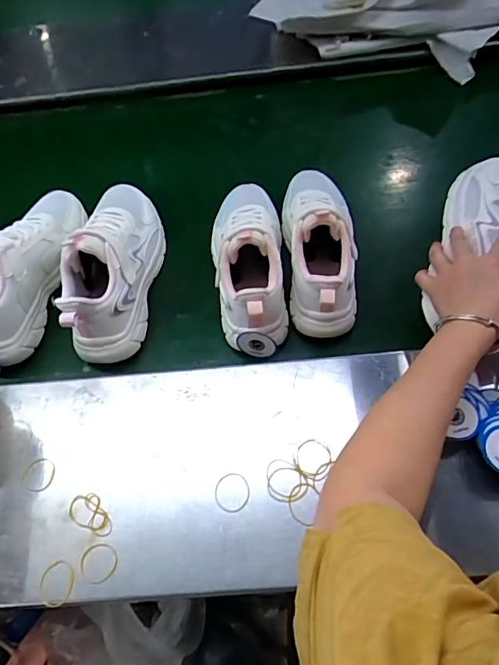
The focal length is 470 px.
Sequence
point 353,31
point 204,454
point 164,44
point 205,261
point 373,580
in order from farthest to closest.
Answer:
1. point 164,44
2. point 353,31
3. point 205,261
4. point 204,454
5. point 373,580

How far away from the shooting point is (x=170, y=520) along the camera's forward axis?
1.493ft

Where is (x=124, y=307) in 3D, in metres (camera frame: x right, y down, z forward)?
(-0.148, -0.029, 0.555)

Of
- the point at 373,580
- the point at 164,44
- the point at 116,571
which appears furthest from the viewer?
the point at 164,44

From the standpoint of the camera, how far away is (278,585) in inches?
16.41

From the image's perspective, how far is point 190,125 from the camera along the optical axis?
2.819 ft

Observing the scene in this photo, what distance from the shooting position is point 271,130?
794 millimetres

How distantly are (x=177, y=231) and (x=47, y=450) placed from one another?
1.204 ft

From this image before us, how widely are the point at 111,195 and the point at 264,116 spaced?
0.325 m

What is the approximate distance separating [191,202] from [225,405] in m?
0.386

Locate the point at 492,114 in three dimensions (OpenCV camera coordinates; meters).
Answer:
(0.378, -0.338, 0.742)

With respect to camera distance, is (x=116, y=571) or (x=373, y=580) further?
(x=116, y=571)

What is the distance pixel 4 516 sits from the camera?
0.474m

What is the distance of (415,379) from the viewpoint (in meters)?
0.397

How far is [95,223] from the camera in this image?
0.608 meters

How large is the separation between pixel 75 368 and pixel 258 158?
46.0cm

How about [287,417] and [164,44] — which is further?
[164,44]

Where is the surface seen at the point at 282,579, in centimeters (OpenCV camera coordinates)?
(3.0, 22.6, 41.8)

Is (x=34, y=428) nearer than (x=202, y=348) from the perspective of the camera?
Yes

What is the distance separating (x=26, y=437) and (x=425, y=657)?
1.566ft

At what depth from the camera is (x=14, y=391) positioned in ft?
1.815

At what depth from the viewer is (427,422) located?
0.368 metres

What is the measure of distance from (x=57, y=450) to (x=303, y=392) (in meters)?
0.278
